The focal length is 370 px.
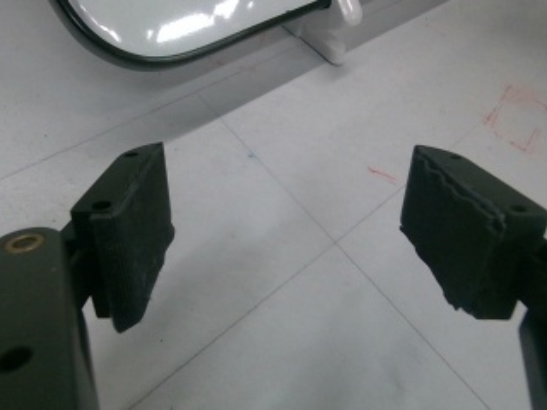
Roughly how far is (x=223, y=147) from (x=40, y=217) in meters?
0.074

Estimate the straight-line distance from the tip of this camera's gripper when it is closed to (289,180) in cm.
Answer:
5.0

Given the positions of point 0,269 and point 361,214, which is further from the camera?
point 361,214

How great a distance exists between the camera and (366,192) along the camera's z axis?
16.1cm

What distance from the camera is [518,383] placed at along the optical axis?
130 millimetres

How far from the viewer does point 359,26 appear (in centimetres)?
21.9

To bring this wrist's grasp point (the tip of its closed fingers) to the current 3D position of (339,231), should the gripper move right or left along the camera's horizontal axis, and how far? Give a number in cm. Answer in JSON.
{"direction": "right", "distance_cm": 2.4}

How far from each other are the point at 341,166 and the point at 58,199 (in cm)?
11.4

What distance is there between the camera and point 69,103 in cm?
15.8

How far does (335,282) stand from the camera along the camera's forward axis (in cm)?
13.8

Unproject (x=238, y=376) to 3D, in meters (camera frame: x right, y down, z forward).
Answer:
(-0.011, 0.054, 0.116)

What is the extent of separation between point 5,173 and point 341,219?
0.131m

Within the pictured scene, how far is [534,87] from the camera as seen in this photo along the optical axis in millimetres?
219

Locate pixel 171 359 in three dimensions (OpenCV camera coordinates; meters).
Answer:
(-0.032, 0.049, 0.115)

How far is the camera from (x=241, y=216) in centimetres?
14.5

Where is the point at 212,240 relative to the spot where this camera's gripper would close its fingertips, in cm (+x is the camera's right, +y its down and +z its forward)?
(-2.5, 1.8, 3.0)

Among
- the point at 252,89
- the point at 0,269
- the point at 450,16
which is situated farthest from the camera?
the point at 450,16

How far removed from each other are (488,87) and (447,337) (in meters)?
0.149

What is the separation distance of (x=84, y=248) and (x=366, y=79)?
0.167 metres

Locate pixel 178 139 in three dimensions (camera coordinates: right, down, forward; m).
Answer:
(-0.041, -0.028, 0.158)

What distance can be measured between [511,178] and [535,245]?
0.123 m

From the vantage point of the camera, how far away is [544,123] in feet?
0.670

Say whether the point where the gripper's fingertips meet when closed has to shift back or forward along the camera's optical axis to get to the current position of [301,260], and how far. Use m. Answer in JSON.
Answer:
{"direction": "forward", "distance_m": 0.032}

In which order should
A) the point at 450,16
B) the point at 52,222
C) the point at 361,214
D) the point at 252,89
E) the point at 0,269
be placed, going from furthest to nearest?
the point at 450,16 > the point at 252,89 > the point at 361,214 > the point at 52,222 > the point at 0,269

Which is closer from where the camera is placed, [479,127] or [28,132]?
[28,132]

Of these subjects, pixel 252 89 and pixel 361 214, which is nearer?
pixel 361 214

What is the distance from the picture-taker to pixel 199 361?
0.116 meters
